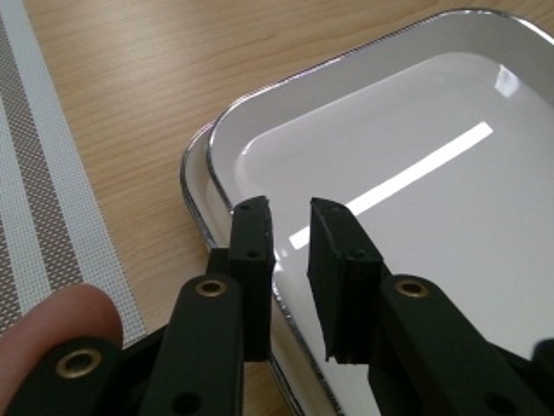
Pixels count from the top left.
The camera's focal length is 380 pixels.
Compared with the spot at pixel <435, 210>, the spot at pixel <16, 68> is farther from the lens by 3.2 centimetres.
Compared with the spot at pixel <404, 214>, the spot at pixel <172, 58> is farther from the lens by 5.1 centimetres.
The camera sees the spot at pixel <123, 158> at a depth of 17.1 centimetres.
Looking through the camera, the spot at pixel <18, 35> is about 21.4 centimetres away.
